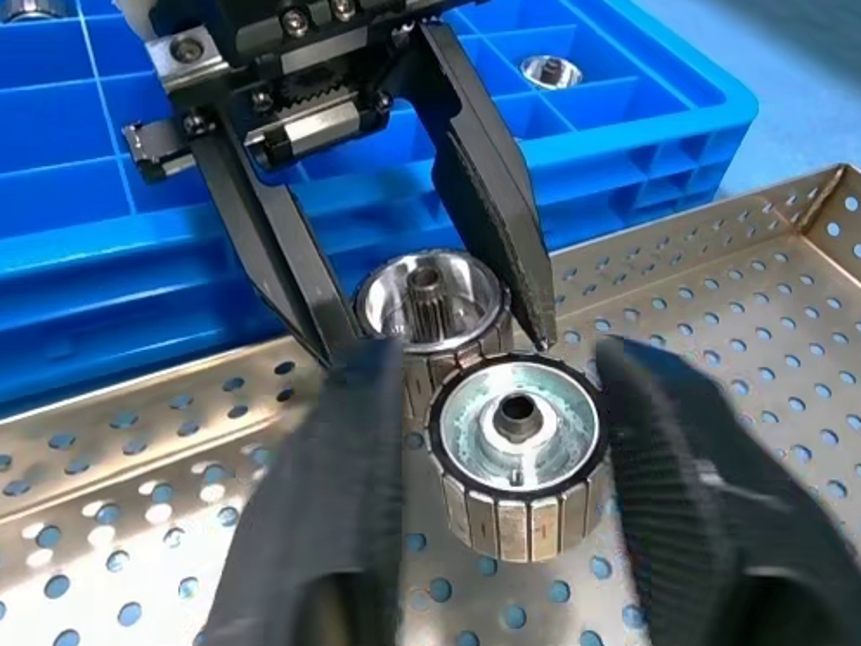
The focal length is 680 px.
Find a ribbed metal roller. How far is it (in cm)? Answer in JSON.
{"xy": [511, 423], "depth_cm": 11.8}
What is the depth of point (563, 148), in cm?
23.2
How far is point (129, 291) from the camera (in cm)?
18.5
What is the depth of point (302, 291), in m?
0.135
